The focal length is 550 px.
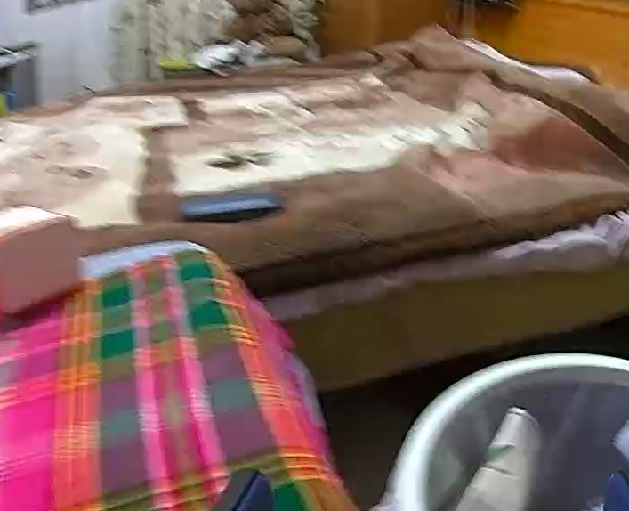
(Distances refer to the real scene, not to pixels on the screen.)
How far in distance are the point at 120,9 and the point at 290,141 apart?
1.782 metres

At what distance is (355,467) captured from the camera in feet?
2.839

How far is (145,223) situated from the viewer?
753 millimetres

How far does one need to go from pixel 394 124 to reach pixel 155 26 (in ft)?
5.707

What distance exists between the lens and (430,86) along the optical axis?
142.8 cm

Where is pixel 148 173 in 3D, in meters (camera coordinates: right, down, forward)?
(-0.306, -0.154, 0.966)

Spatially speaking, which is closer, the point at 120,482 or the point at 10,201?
the point at 120,482

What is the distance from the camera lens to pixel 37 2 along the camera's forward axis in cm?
222.5

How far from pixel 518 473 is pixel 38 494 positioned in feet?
0.908

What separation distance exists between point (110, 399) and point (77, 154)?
934 millimetres

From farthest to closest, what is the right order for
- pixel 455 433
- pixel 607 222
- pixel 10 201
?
pixel 10 201 > pixel 607 222 > pixel 455 433

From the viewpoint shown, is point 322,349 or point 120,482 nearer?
point 120,482

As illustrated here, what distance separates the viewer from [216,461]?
286mm

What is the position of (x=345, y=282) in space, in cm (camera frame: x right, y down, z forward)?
(3.9, 3.4, 68.2)

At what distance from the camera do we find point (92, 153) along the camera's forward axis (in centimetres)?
111.8

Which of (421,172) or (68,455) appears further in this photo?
(421,172)

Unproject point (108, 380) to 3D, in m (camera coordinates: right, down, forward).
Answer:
(-0.146, 0.081, 0.358)

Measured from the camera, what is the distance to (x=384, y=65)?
65.19 inches

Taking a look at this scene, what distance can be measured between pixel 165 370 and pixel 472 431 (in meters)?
0.210

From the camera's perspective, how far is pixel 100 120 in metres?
1.398

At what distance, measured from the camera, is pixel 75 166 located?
1.042 m

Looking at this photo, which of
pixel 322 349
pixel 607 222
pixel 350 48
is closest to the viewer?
pixel 322 349

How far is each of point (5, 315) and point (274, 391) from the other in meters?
0.280
